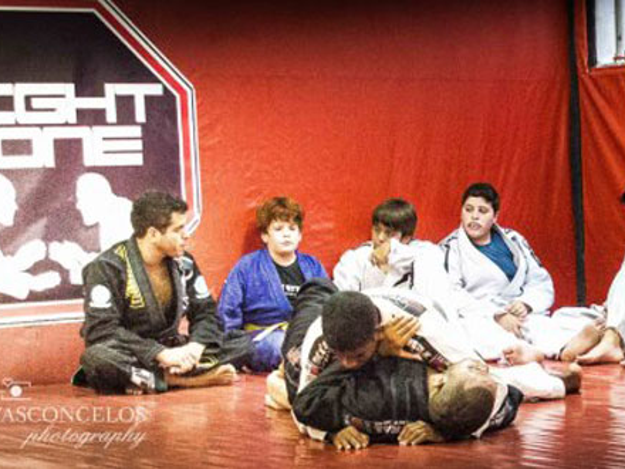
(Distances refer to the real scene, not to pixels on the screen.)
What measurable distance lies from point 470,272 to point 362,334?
3.08 meters

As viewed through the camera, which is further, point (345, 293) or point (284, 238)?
point (284, 238)

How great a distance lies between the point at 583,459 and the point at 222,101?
3.47 m

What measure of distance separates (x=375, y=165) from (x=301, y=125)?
525 millimetres

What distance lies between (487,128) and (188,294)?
242 cm

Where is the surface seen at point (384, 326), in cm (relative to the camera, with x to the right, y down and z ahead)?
(24, 30, 475)

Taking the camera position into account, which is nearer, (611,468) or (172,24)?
(611,468)

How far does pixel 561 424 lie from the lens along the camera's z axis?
5.13m

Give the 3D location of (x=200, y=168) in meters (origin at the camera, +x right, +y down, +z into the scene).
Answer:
(-0.56, -0.33, 7.32)

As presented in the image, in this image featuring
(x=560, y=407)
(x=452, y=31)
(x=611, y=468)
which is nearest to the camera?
(x=611, y=468)

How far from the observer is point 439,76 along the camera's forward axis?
8.12m

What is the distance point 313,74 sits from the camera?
767 cm

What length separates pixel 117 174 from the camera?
7.08 meters

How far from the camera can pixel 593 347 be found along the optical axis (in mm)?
7248

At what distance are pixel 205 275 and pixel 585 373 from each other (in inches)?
79.2

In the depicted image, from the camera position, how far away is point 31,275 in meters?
6.90

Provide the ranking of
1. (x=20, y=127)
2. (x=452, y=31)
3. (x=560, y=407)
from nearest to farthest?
(x=560, y=407) < (x=20, y=127) < (x=452, y=31)

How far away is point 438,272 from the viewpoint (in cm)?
730

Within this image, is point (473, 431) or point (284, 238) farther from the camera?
point (284, 238)

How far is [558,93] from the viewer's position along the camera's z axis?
8532 mm

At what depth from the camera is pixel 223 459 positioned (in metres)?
4.73

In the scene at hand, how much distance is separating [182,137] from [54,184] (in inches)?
27.9

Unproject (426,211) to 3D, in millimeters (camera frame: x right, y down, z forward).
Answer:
(646, -133, 8103)
